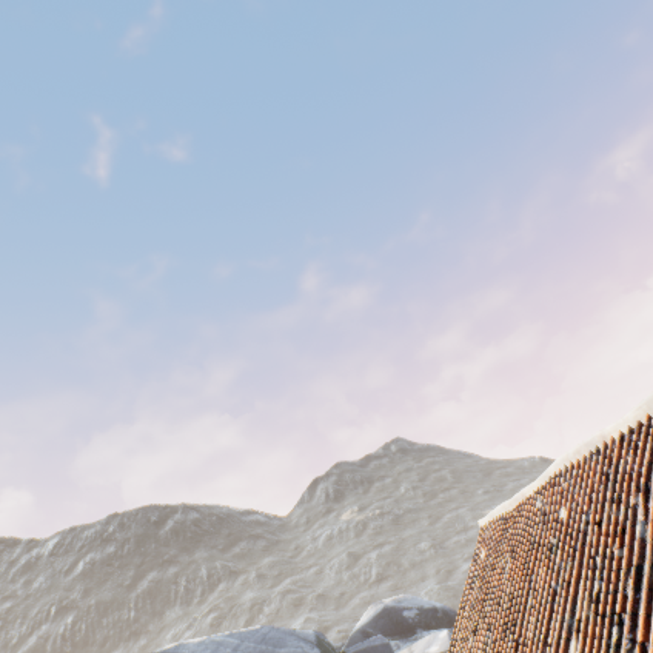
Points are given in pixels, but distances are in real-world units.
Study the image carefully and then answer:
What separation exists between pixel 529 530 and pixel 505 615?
134 centimetres

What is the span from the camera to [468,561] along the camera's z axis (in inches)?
2403

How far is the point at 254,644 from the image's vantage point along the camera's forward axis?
21.2m

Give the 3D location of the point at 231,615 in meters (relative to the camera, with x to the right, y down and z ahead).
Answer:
(-13.53, 40.86, 65.06)

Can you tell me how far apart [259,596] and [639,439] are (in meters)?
75.0

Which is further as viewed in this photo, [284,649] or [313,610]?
[313,610]

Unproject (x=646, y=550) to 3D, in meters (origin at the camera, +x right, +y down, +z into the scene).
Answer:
(2.93, 2.12, 4.68)

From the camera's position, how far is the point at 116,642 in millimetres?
69338

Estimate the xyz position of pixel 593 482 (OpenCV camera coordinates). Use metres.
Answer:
(3.31, 2.02, 6.36)

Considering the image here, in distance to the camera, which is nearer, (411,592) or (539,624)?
(539,624)

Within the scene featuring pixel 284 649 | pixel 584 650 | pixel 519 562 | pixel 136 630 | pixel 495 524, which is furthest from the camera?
pixel 136 630

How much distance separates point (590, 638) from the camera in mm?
4870

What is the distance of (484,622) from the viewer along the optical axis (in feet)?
27.5

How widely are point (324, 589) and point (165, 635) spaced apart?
2575 cm

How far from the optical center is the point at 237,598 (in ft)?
236

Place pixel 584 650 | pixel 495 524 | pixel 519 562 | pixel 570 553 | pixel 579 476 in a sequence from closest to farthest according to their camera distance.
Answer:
pixel 584 650
pixel 570 553
pixel 579 476
pixel 519 562
pixel 495 524

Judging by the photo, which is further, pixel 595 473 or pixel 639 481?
pixel 595 473

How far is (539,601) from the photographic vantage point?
21.0 ft

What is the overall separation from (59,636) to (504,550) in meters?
88.5

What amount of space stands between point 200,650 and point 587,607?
67.6ft

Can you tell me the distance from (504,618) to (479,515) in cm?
7917

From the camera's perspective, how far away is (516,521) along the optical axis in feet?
28.8

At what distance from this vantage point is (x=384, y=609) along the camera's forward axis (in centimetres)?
2884
